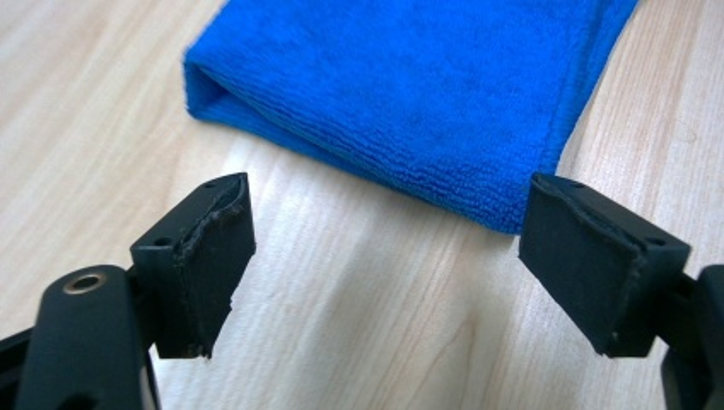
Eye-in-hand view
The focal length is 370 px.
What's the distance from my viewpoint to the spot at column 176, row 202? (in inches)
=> Approx. 6.0 inches
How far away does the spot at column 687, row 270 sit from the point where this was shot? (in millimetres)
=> Approx. 115 millimetres
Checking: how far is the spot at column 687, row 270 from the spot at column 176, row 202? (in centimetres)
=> Approx. 18.3 centimetres
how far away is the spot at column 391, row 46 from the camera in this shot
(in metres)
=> Approx. 0.157 metres
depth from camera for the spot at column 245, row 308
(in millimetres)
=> Approx. 131 millimetres
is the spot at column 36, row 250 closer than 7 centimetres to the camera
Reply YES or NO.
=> NO
